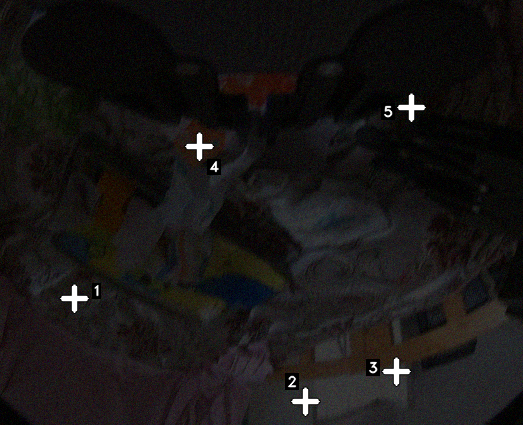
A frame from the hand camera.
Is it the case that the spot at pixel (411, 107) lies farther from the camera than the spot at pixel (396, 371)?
No
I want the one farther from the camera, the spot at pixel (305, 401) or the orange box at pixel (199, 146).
spot at pixel (305, 401)
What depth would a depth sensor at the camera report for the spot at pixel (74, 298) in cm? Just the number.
38.0
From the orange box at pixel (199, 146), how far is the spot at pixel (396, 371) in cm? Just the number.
165.8
